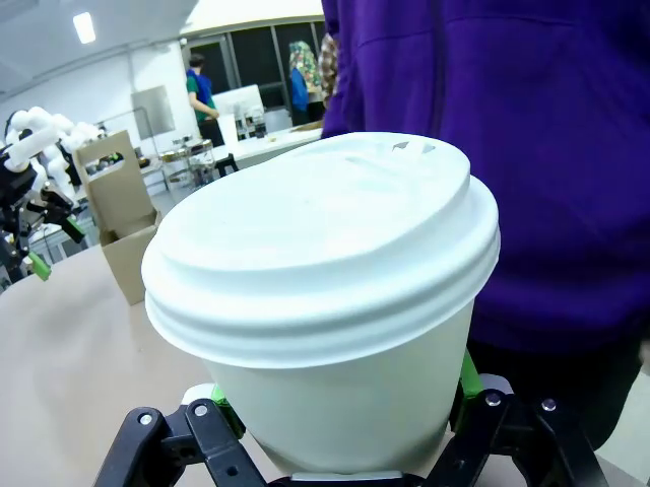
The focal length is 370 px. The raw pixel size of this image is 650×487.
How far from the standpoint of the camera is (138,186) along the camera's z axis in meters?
0.493

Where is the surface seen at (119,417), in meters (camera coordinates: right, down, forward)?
(-0.179, 0.145, 0.264)

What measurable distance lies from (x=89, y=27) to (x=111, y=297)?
449.3cm

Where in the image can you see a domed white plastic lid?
(316, 233)

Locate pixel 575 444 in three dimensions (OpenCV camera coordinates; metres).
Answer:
(0.062, 0.048, 0.068)

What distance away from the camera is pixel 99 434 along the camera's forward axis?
246 millimetres

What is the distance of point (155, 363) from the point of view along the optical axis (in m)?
0.328

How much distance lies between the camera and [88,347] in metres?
0.371

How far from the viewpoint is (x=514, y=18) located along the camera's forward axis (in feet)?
0.516

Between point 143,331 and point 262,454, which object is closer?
point 262,454

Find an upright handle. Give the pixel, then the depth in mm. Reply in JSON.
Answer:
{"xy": [137, 187], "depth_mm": 493}

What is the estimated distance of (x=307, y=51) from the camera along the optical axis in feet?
13.132

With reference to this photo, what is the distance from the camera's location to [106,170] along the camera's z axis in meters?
0.460

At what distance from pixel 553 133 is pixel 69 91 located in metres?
6.353

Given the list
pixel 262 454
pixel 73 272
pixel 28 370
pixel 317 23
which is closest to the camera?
pixel 262 454

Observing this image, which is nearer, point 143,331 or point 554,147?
point 554,147

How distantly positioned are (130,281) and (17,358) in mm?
214

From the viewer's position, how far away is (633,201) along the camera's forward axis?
147mm

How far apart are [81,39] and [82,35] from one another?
0.469 ft
